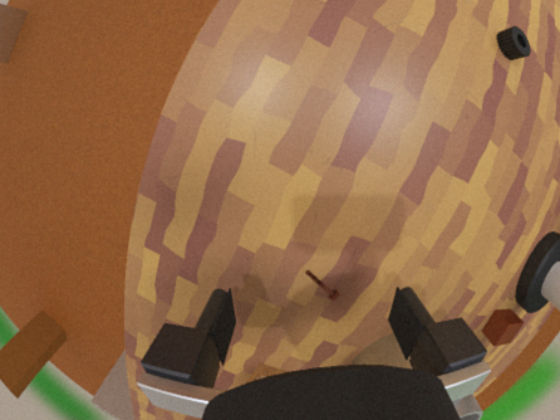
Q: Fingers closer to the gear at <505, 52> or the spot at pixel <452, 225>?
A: spot at pixel <452, 225>
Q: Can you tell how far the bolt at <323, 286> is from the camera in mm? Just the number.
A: 144
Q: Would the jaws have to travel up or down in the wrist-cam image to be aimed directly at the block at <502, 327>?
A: down
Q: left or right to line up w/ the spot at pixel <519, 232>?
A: right
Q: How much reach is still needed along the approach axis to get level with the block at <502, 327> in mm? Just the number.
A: 18
